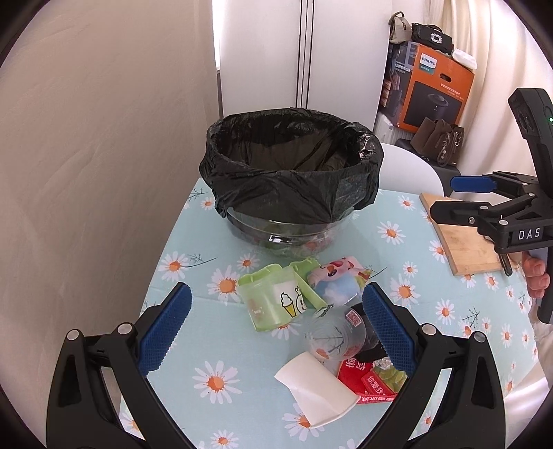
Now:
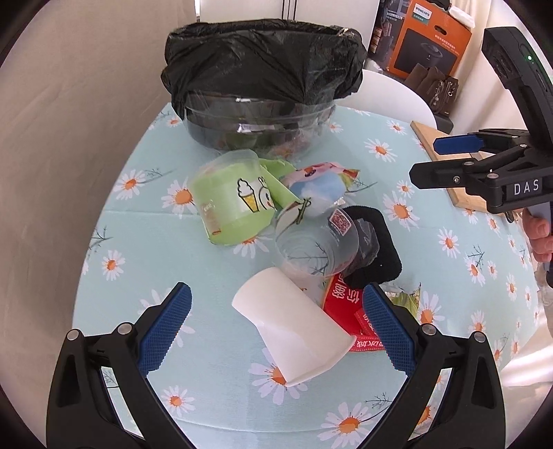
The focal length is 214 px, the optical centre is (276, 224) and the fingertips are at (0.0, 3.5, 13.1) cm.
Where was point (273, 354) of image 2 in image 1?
[301, 407]
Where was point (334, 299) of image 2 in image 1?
[347, 368]
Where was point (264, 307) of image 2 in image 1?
[297, 377]
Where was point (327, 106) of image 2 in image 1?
[348, 215]
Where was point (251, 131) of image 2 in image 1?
[286, 242]
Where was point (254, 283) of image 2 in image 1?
[291, 363]
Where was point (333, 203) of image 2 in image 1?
[349, 300]
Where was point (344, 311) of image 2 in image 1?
[353, 377]
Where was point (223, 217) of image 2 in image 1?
[267, 316]
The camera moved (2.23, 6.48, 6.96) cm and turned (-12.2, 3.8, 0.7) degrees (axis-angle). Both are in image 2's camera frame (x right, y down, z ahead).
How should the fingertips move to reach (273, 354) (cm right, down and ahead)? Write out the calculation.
Same point in image 1: (301, 407)
Lens distortion: too large to triangulate
Estimated depth ~ 13.8 cm
Right of the camera ~ -0.2 cm
Down from the camera ~ 9.7 cm
Offset = (right, down, depth) - fingertips = (-0.2, 9.7, 13.8) - (0.0, 3.5, 13.1) = (-0.2, 6.2, 0.7) cm
Between the fingers? no
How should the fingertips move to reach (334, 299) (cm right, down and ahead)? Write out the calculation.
Same point in image 1: (347, 368)
Lens distortion: too large to triangulate
Estimated depth ~ 20.0 cm
Right of the camera ~ 5.9 cm
Down from the camera ~ 7.6 cm
Offset = (right, down, depth) - fingertips = (5.9, 7.6, 20.0) - (0.0, 3.5, 13.1) = (5.9, 4.1, 6.9) cm
Between the fingers? no
